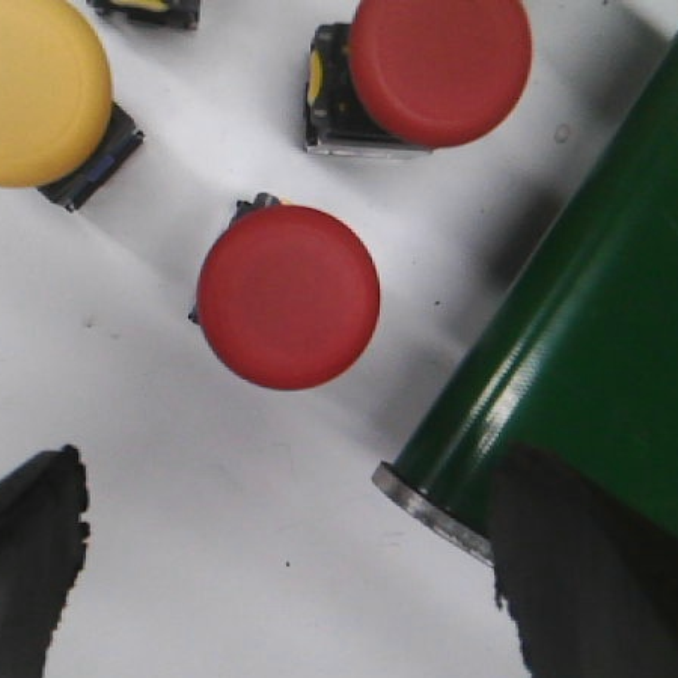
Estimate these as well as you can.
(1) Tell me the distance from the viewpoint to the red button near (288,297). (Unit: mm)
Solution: 150 mm
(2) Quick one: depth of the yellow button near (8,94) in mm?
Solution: 138 mm
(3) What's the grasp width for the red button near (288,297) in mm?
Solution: 37 mm
